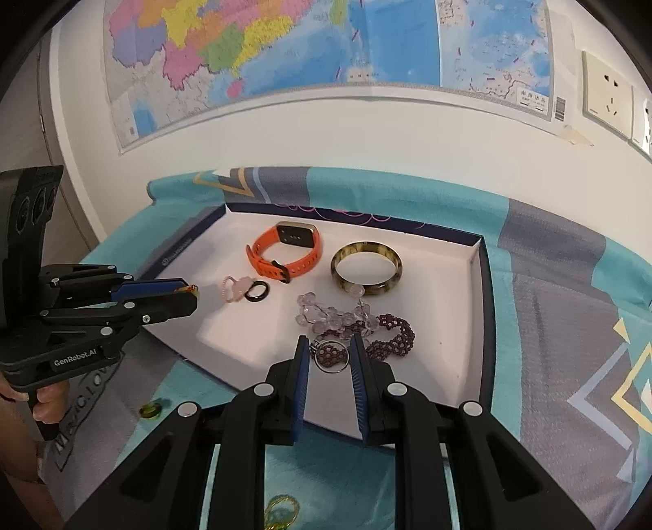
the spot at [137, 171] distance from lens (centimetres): 48.5
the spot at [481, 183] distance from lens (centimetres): 23.7
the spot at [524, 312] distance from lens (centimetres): 16.5
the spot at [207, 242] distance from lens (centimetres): 27.2
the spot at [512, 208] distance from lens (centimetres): 22.1
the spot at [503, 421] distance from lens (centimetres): 11.1
